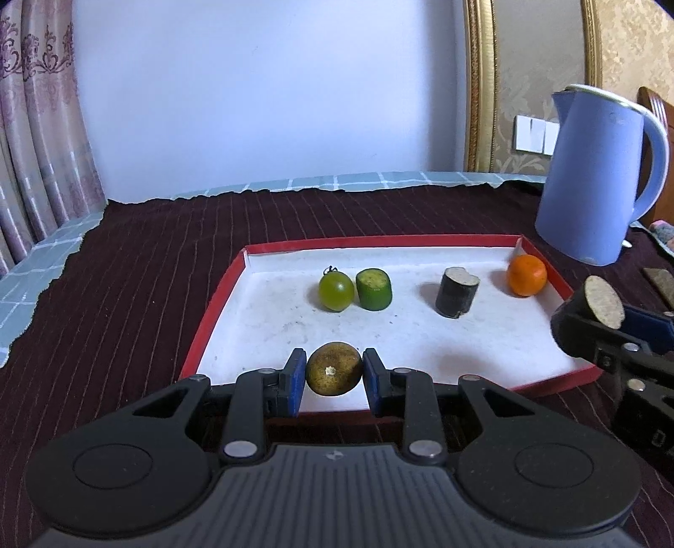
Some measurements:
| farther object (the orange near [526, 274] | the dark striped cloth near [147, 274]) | the dark striped cloth |
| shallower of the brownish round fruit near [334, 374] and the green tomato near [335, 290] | the brownish round fruit |
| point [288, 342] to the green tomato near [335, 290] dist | 59 mm |
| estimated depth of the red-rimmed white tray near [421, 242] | 319 mm |
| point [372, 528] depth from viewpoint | 39 mm |
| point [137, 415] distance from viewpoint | 69 mm |
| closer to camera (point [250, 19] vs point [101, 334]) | point [101, 334] |
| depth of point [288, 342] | 256 mm |
